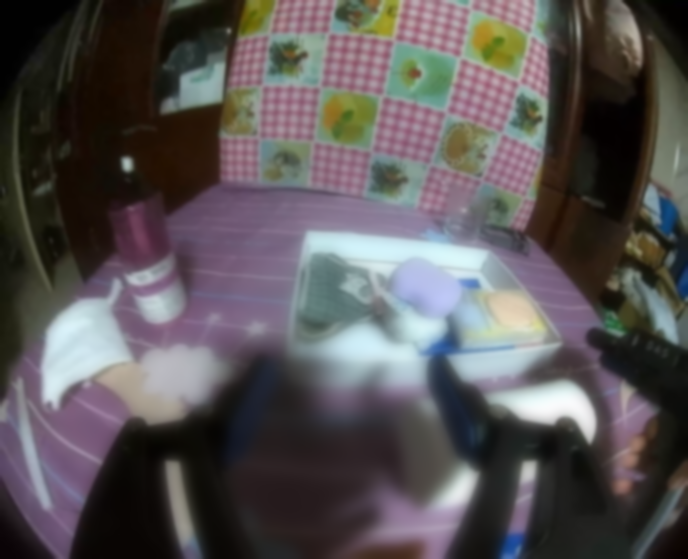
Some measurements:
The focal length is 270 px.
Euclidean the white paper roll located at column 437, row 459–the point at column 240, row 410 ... 92 mm
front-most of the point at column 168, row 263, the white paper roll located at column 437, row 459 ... the white paper roll located at column 437, row 459
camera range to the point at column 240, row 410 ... 75 mm
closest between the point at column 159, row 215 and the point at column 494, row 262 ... the point at column 159, row 215
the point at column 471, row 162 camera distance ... 466 mm
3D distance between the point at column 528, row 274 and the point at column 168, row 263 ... 520 mm
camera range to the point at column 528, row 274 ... 391 mm
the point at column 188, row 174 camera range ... 562 mm
